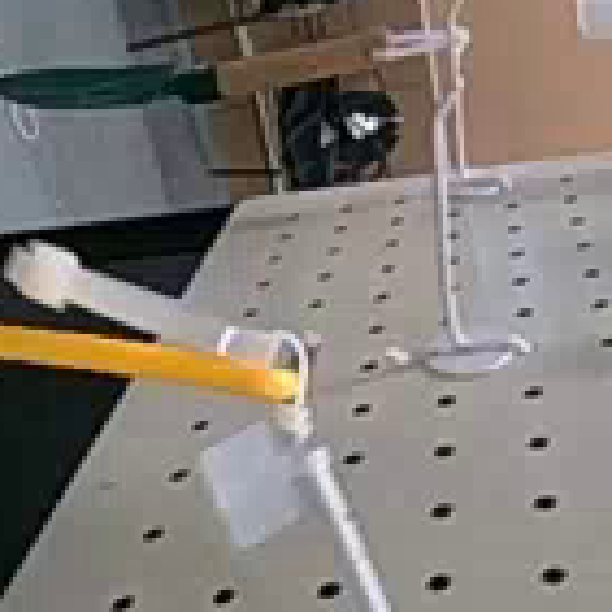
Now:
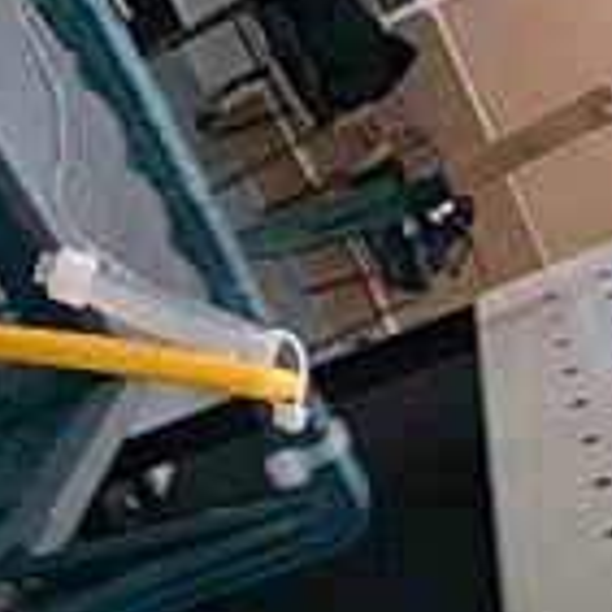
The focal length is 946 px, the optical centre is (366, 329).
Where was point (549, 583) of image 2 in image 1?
[124, 454]
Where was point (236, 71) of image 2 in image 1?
out of view
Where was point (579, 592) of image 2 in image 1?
[141, 466]
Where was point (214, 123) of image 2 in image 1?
out of view
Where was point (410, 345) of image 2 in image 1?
[165, 228]
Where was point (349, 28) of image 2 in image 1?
out of view
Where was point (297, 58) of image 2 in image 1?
out of view
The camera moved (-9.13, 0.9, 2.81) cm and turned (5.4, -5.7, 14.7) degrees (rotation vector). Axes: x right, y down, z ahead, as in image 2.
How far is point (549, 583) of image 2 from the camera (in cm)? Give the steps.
Same point in image 1: (124, 454)
Lens distortion: small
Corrected for the turn = (124, 454) rotated by (-5.4, 5.7, -14.7) degrees = (268, 588)
Disparity in x = 268 − 549 = -281 px
Pixels from centre = 268 − 366 = -98 px
Depth = (focal length × move right − pixels from centre × move ahead) ÷ disparity = (946 × (-9.13) − (-98) × 2.81) ÷ (-281) = (-8636.98 − (-275.38)) ÷ (-281) = -8361.6 ÷ (-281) = 29.8 cm
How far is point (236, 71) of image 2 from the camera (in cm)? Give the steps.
Same point in image 1: out of view, so can't triangulate
Estimated depth ≈ 371.1 cm
